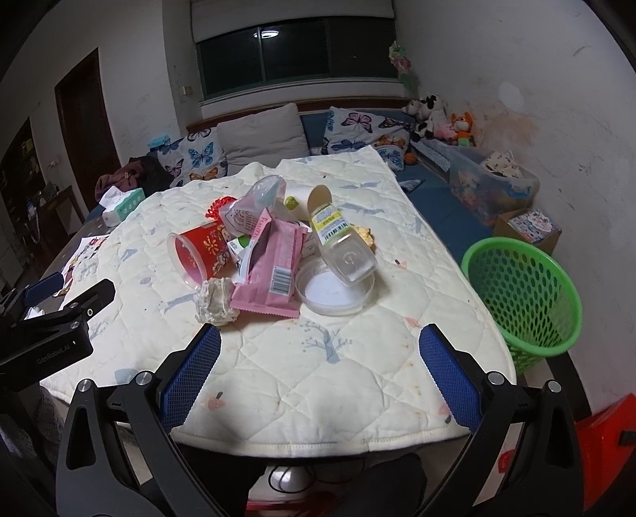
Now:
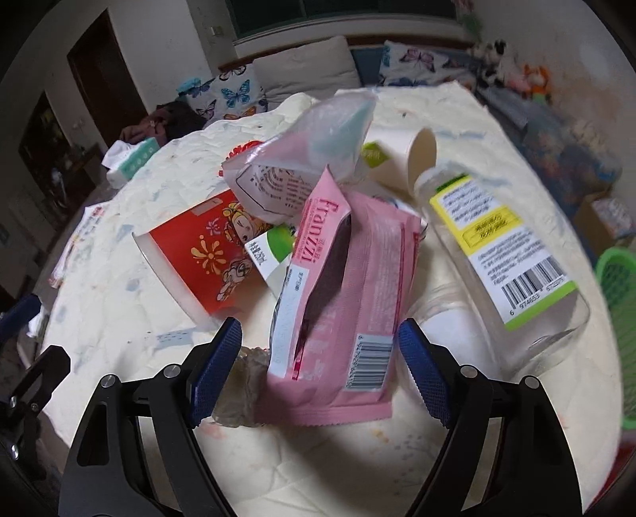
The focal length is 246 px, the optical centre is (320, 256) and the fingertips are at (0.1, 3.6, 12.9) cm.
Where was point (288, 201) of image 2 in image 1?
[246, 227]
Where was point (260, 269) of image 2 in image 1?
[234, 253]
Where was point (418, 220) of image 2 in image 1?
[306, 229]
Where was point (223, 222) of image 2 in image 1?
[217, 232]
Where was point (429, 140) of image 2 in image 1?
[323, 192]
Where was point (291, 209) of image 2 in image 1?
[247, 230]
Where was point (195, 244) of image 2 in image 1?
[205, 239]
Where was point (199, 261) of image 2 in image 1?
[206, 247]
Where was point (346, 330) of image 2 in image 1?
[269, 263]
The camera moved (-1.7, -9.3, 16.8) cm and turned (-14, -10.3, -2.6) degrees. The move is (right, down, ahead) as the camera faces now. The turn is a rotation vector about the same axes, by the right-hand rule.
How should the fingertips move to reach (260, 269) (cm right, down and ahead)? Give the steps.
In image 1: (234, 253)
Lens distortion: small
With the camera's turn undone = (234, 253) rotated by (14, 10.3, 2.6) degrees = (281, 190)
Disparity in y = 190 - 269 = -79 px
Pixels from centre = 190 - 256 = -66 px
Depth = (focal length * move down - pixels from centre * move ahead) / disparity = (246 * (-9.3) - (-66) * 16.8) / (-79) = (-2287.8 - (-1108.8)) / (-79) = -1179 / (-79) = 14.9 cm
Right of the camera = (x - centre x) * depth / focal length = (260 - 320) * 14.9 / 246 = -3.6 cm
Down from the camera = (y - centre y) * depth / focal length = (269 - 256) * 14.9 / 246 = 0.8 cm
Offset = (right, down, depth) - fingertips = (-3.6, 0.8, 14.9) - (0.1, 3.6, 12.9) = (-3.7, -2.8, 2.0) cm
Would the fingertips close on that exact spot? no
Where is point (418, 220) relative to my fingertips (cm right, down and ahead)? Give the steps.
In image 1: (306, 229)
Lens distortion: too large to triangulate
Depth ≈ 13.7 cm
Right of the camera ≈ 5.9 cm
Down from the camera ≈ -2.1 cm
Offset = (right, down, depth) - fingertips = (5.9, -2.1, 13.7) - (0.1, 3.6, 12.9) = (5.8, -5.7, 0.8) cm
Would the fingertips close on that exact spot? no
